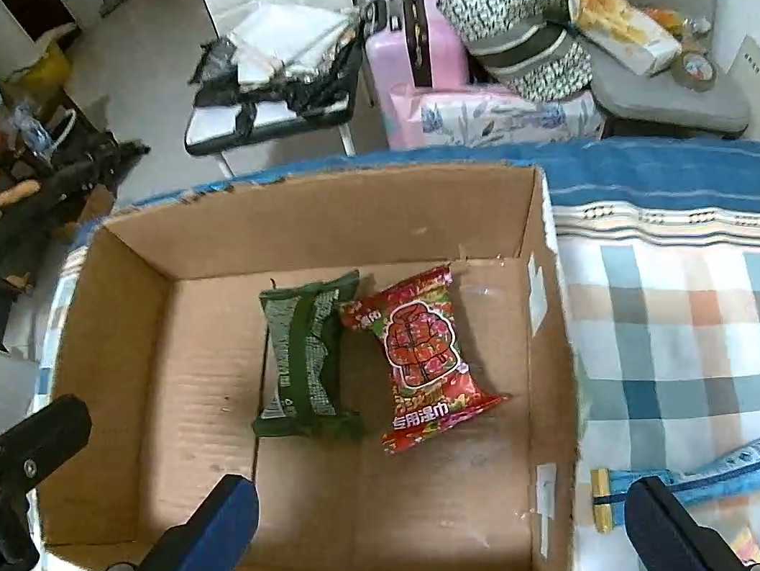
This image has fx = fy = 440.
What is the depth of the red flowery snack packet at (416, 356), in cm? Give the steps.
Actual size ≈ 10.5 cm
Edge pixels: (387, 288), (447, 429)
Size in pixels = √((447 − 387)² + (429 − 288)²) = 153 px
Depth = focal length × actual size ÷ size in pixels = 440 × 10.5 ÷ 153 = 30.2 cm
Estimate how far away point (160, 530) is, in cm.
28.9
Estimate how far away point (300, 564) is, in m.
0.28
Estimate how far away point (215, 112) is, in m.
0.85
